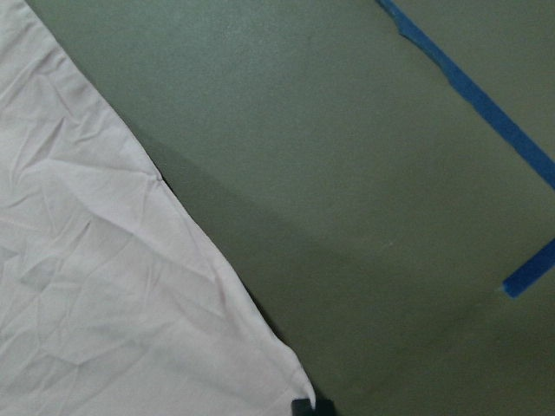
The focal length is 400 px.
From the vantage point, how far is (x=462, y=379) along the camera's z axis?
205 millimetres

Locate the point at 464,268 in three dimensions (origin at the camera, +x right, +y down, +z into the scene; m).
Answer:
(0.097, 0.032, 0.210)

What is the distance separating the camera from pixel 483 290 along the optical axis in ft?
0.682

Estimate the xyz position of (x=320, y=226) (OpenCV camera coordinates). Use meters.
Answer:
(0.023, 0.011, 0.223)

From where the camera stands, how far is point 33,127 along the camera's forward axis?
0.828ft

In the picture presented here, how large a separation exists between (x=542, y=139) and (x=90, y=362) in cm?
27.8

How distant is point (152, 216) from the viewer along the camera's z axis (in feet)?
0.773

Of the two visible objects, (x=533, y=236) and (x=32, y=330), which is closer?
(x=533, y=236)

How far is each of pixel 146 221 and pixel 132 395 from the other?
0.322ft

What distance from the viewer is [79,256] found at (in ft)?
0.785

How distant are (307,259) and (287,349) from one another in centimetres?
4.8

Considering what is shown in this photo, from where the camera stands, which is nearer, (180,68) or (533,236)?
(533,236)

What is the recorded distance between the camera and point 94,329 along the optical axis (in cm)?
23.2

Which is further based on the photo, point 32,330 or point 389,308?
point 32,330

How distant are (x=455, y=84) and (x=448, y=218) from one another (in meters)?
0.074

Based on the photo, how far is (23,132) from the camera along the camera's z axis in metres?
0.253

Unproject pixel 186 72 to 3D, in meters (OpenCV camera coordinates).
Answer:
(-0.056, -0.081, 0.243)

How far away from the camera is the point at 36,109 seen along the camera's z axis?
0.832ft

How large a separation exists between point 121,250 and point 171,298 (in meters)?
0.042

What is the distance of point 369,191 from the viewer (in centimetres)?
22.1

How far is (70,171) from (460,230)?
0.752 feet
